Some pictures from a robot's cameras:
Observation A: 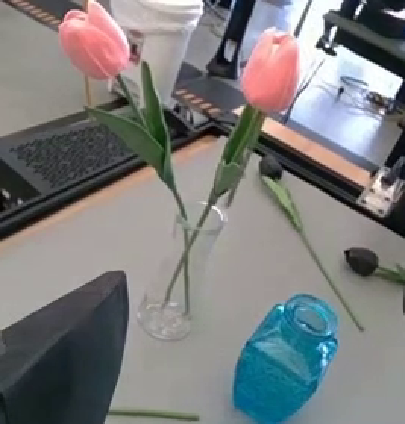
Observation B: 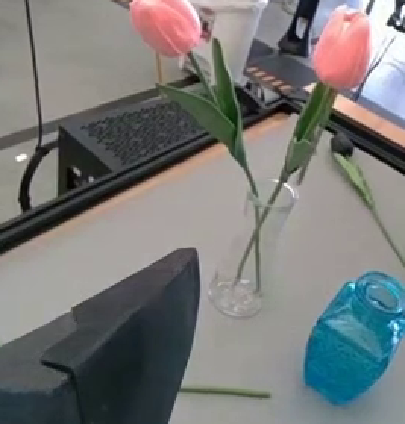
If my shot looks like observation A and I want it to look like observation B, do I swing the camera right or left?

left

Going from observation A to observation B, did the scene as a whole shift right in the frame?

yes

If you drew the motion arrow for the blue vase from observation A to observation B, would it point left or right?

right

